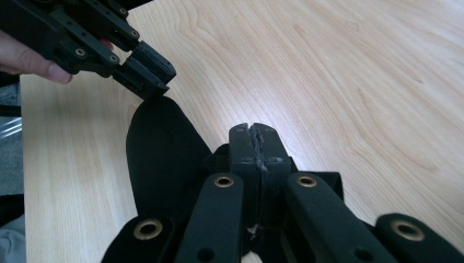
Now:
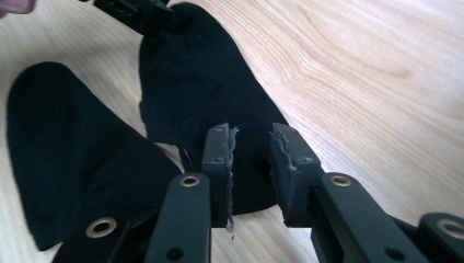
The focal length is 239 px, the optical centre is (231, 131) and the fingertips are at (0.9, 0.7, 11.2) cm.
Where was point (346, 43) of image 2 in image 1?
[390, 130]
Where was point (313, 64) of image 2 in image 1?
[361, 142]
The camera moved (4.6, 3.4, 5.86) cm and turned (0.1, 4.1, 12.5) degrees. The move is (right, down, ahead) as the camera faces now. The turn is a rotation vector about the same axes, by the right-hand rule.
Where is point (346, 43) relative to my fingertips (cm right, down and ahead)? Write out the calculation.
Match in image 1: (390, 130)
Lens distortion: small
Without the rotation = (390, 130) rotated by (-0.1, -4.1, -12.5) degrees = (363, 99)
Disparity in y = 99 - 43 = 56 px
Pixels from centre = 99 - 131 = -32 px
Depth = (focal length × move down - pixels from centre × move ahead) / disparity = (239 × 3.4 - (-32) × 5.86) / 56 = (812.6 - (-187.52)) / 56 = 1000.12 / 56 = 17.9 cm
Right of the camera = (x - centre x) × depth / focal length = (346 - 231) × 17.9 / 239 = 8.6 cm
Down from the camera = (y - centre y) × depth / focal length = (43 - 131) × 17.9 / 239 = -6.6 cm
Offset = (right, down, depth) - fingertips = (8.6, -6.6, 17.9) - (0.9, 0.7, 11.2) = (7.7, -7.3, 6.7) cm
Would closing now pinch that exact spot? no
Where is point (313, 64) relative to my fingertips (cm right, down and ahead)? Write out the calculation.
Match in image 1: (361, 142)
Lens distortion: small
Without the rotation = (361, 142) rotated by (-0.1, -4.1, -12.5) degrees = (339, 116)
Disparity in y = 116 - 64 = 52 px
Pixels from centre = 116 - 131 = -15 px
Depth = (focal length × move down - pixels from centre × move ahead) / disparity = (239 × 3.4 - (-15) × 5.86) / 52 = (812.6 - (-87.9)) / 52 = 900.5 / 52 = 17.3 cm
Right of the camera = (x - centre x) × depth / focal length = (313 - 231) × 17.3 / 239 = 5.9 cm
Down from the camera = (y - centre y) × depth / focal length = (64 - 131) × 17.3 / 239 = -4.8 cm
Offset = (right, down, depth) - fingertips = (5.9, -4.8, 17.3) - (0.9, 0.7, 11.2) = (5.0, -5.5, 6.1) cm
Would closing now pinch that exact spot? no
